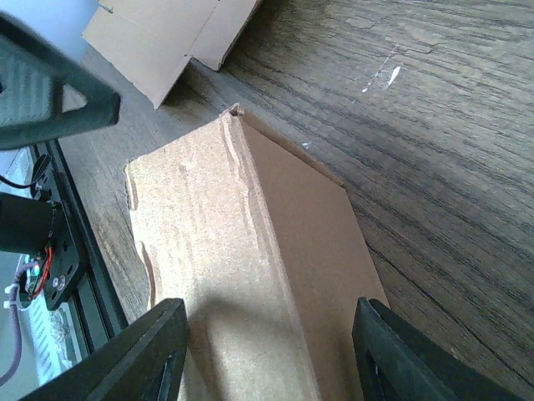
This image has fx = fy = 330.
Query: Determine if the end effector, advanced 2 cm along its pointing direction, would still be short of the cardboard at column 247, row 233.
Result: No.
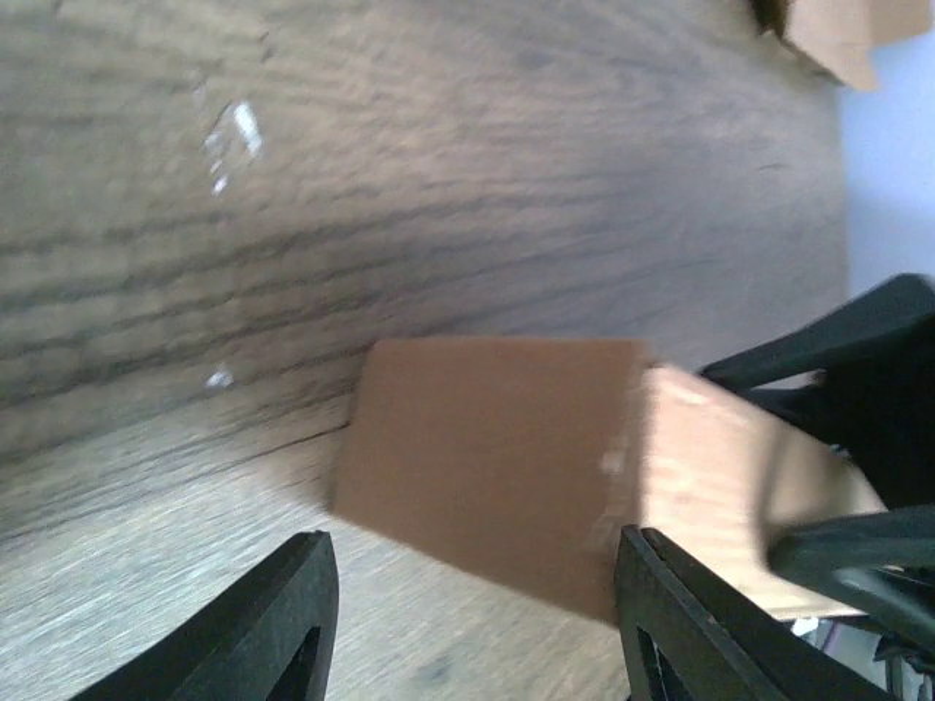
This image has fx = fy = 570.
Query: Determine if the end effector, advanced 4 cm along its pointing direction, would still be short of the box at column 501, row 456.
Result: No.
